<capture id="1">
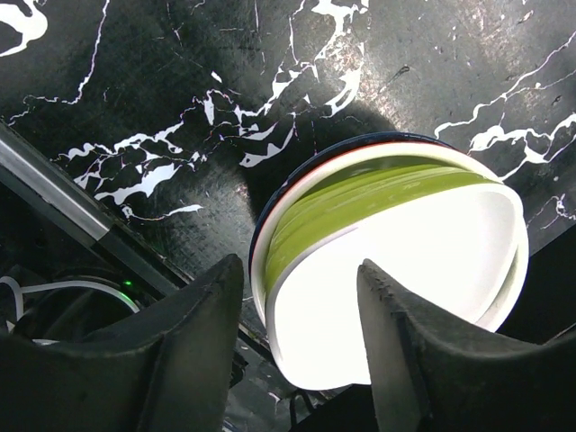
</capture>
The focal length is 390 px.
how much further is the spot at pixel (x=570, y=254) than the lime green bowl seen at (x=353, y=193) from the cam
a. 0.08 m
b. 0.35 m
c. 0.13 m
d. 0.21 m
a.
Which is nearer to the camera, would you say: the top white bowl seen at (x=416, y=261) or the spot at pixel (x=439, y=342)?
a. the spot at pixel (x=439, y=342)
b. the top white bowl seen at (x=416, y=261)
a.
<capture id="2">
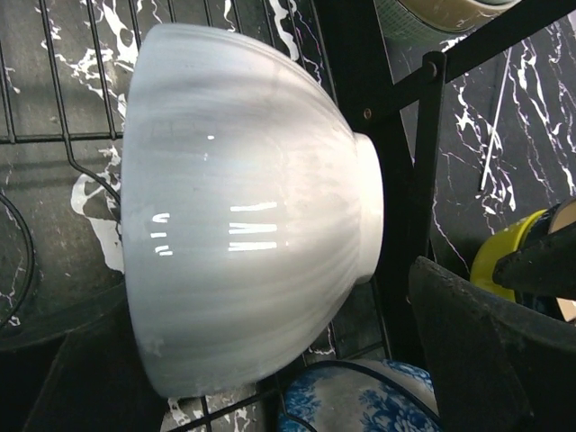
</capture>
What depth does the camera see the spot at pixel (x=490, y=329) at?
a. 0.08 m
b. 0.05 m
a.
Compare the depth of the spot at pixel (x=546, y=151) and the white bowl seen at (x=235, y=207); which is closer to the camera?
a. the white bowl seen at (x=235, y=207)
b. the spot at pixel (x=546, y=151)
a.
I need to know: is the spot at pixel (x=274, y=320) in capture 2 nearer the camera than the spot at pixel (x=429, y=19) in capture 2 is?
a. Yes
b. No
a.
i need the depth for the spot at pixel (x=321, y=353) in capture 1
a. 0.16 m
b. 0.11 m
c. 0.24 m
a.
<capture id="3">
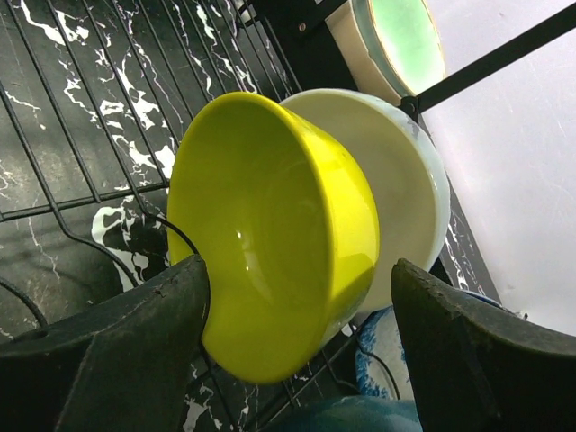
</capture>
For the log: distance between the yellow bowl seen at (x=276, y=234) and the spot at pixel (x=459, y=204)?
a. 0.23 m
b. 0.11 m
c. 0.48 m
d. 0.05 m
c.
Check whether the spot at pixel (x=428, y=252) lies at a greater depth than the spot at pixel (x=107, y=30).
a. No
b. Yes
a.
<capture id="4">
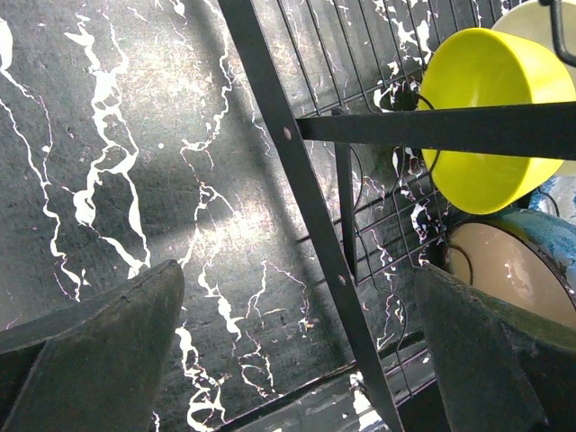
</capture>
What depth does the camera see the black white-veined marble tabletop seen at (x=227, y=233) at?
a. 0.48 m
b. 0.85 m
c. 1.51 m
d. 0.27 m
d.
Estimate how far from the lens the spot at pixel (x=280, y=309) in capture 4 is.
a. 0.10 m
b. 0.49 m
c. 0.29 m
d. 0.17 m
c.
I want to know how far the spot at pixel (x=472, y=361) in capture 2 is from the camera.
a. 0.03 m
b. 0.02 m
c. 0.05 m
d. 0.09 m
d.
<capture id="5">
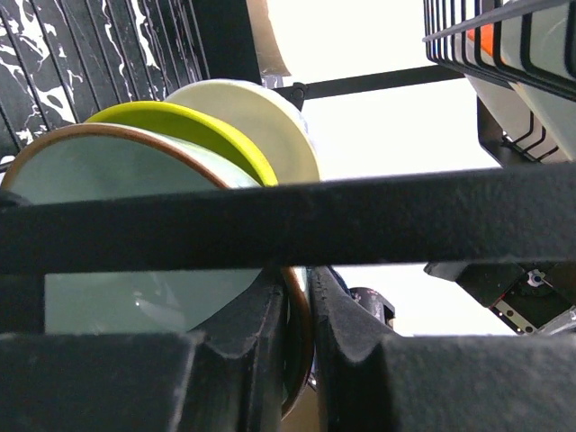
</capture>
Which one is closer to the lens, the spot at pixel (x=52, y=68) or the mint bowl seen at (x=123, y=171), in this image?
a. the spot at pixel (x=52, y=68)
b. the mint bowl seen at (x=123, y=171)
b.
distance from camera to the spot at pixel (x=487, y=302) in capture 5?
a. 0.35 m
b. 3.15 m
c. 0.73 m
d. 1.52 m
a.
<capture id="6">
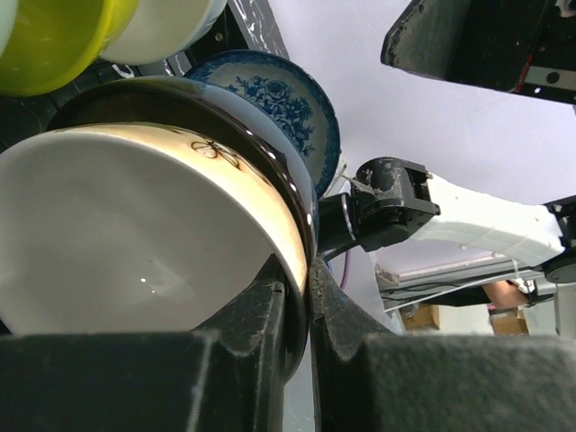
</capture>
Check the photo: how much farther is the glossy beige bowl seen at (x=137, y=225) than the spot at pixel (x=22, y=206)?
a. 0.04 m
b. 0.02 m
b.
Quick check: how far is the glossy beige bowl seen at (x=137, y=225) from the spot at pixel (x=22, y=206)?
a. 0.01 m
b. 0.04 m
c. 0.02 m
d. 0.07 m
b.
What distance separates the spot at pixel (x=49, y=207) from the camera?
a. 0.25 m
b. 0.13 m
b.
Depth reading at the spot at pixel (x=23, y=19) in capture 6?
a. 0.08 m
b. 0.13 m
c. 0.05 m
b.
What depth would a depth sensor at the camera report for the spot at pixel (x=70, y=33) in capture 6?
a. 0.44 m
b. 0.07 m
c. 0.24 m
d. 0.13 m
d.
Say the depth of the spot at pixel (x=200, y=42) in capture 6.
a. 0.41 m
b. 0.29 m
b.
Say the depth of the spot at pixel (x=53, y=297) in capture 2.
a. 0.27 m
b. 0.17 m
b.
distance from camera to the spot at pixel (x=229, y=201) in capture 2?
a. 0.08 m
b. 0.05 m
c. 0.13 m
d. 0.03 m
a.
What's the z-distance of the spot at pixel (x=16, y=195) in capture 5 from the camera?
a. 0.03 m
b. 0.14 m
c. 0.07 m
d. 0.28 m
c.
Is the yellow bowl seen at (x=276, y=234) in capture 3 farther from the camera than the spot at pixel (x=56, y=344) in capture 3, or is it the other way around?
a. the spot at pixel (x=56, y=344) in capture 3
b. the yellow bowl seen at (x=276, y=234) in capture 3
b.
